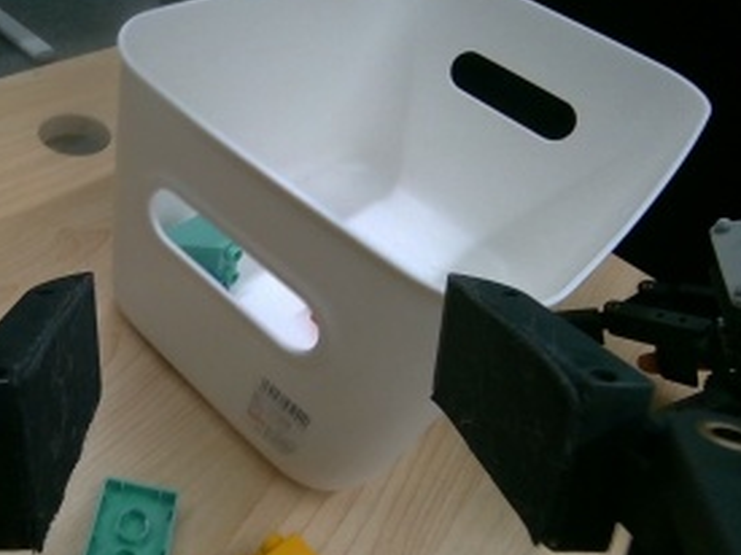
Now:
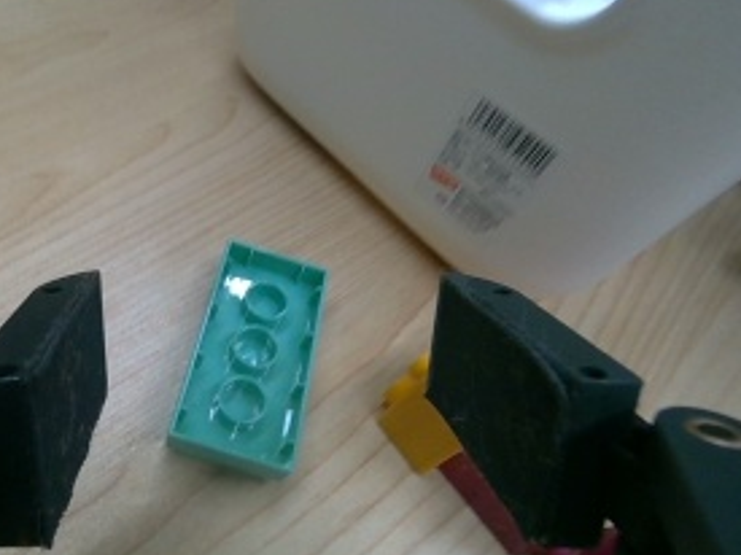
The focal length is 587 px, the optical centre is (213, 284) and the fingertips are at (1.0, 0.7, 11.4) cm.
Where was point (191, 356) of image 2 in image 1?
out of view
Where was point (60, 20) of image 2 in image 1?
out of view
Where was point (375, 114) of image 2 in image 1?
[208, 368]
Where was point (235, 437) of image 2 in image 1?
out of view
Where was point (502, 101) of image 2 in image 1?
[275, 382]
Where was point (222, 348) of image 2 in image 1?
out of view
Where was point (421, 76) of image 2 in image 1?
[229, 355]
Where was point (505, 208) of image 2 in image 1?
[294, 443]
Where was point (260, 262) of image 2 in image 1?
[130, 489]
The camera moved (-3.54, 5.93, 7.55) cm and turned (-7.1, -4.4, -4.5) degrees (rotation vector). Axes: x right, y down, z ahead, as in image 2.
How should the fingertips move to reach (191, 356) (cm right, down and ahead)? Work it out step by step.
Match in image 1: out of view, so can't triangulate
Depth by eye ≈ 14.8 cm
Right of the camera = (x − centre x) × depth / focal length = (191 − 213) × 14.8 / 587 = -0.6 cm
Down from the camera = (y − centre y) × depth / focal length = (356 − 284) × 14.8 / 587 = 1.8 cm
From the fingertips = (right, down, depth) − fingertips = (-0.6, 1.8, 14.8) − (1.0, 0.7, 11.4) = (-1.6, 1.1, 3.4) cm
Is that point where the fingertips would close? no
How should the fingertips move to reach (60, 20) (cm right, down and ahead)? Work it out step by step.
Match in image 1: out of view, so can't triangulate
Depth by eye ≈ 24.2 cm
Right of the camera = (x − centre x) × depth / focal length = (60 − 213) × 24.2 / 587 = -6.3 cm
Down from the camera = (y − centre y) × depth / focal length = (20 − 284) × 24.2 / 587 = -10.9 cm
From the fingertips = (right, down, depth) − fingertips = (-6.3, -10.9, 24.2) − (1.0, 0.7, 11.4) = (-7.3, -11.6, 12.8) cm
Is that point where the fingertips would close? no
